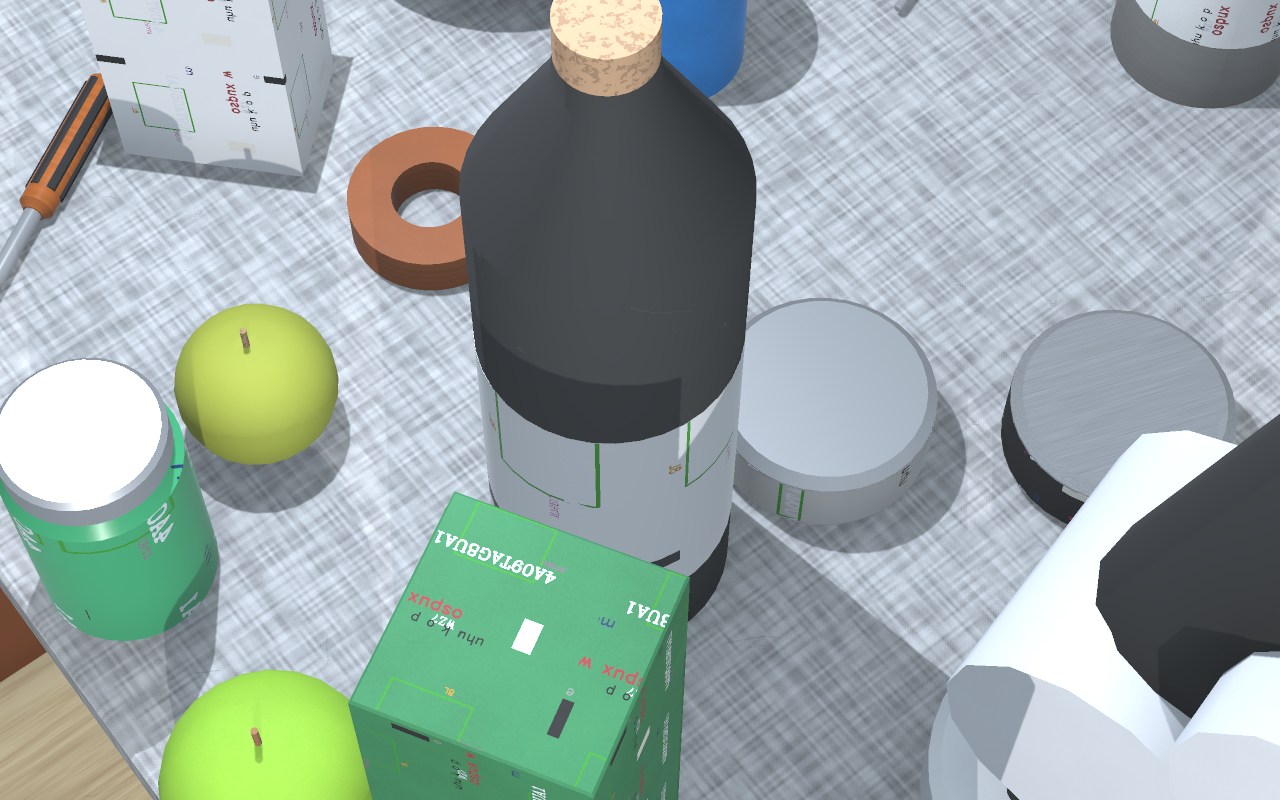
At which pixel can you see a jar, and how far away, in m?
[106, 499], 0.797 m

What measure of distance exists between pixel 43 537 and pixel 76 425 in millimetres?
40

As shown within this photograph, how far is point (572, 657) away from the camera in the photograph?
0.648 m

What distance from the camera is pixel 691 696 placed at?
876mm

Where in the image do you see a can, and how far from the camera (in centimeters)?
(1105, 401), 89.9 centimeters

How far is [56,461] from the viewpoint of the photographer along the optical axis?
803mm

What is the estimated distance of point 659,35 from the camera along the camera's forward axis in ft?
2.095

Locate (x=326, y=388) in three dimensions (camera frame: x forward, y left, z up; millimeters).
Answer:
(896, 117, 4)

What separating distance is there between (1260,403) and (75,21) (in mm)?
522

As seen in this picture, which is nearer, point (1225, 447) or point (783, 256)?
point (1225, 447)

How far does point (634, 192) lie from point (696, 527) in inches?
7.53

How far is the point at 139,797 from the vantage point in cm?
180.1

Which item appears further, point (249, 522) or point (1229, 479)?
point (249, 522)

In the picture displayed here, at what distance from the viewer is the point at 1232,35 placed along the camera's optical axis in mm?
969

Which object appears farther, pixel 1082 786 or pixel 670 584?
pixel 1082 786

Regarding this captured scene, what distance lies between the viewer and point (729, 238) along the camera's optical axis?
692 millimetres

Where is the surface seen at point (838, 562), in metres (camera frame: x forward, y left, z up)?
(0.903, -0.075, -0.061)

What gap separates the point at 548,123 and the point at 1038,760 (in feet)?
0.810

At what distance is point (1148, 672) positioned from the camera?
0.680 m
